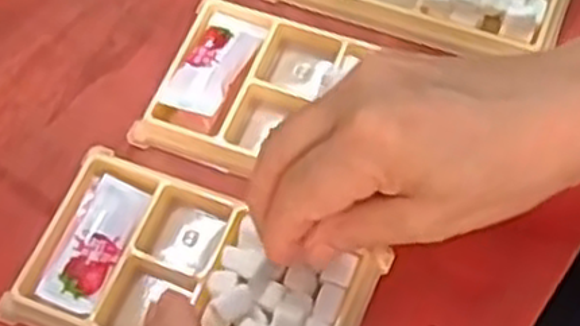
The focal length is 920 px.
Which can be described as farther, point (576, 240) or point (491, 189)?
point (576, 240)

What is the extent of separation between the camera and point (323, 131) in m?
0.314

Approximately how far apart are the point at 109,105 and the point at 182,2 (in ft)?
0.203

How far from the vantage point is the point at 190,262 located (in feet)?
1.240

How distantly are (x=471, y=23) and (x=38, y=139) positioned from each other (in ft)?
0.650

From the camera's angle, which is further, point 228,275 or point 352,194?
point 228,275

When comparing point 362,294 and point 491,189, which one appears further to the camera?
point 362,294

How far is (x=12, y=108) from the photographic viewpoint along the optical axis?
422mm

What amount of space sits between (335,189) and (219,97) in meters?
0.112

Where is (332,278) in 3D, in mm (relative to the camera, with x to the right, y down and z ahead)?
(17, 45, 363)

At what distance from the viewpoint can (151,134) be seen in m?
0.404

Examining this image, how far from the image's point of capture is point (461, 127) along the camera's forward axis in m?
0.293

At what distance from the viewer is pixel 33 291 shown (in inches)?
14.69

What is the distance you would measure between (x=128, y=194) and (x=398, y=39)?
0.454ft

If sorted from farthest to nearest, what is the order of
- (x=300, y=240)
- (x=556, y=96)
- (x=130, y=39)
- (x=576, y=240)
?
1. (x=130, y=39)
2. (x=576, y=240)
3. (x=300, y=240)
4. (x=556, y=96)

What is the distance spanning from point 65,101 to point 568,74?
0.745 ft

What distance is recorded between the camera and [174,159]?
403mm

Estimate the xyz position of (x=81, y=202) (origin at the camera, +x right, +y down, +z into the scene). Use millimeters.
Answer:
(-86, 16, 393)

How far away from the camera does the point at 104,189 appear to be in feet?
1.284

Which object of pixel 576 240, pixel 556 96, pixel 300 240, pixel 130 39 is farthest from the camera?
pixel 130 39

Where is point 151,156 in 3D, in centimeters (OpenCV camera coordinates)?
(-5.9, -0.3, 40.4)

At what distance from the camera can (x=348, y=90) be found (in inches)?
12.14

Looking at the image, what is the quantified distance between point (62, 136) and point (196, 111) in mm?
63
